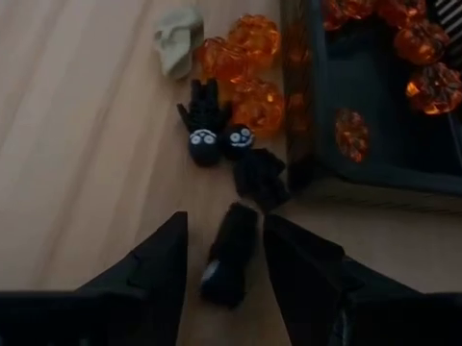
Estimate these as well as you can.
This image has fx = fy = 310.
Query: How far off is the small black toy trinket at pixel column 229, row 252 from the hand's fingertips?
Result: approx. 1.0 cm
